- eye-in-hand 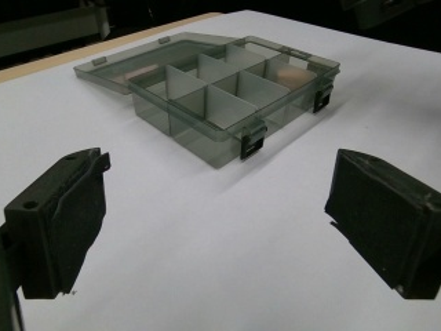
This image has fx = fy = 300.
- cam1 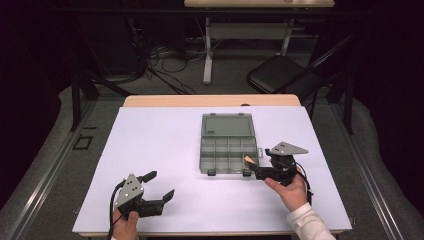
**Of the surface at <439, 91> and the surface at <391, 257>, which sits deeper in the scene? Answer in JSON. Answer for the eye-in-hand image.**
{"answer": "surface at <439, 91>"}

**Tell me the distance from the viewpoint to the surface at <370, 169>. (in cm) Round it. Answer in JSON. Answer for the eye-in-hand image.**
{"answer_cm": 9}

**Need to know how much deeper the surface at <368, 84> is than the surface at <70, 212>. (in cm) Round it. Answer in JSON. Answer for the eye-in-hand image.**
{"answer_cm": 33}

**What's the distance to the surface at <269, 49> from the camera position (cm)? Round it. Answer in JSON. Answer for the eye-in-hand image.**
{"answer_cm": 39}

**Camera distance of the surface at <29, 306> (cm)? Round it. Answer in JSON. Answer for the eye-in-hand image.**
{"answer_cm": 16}

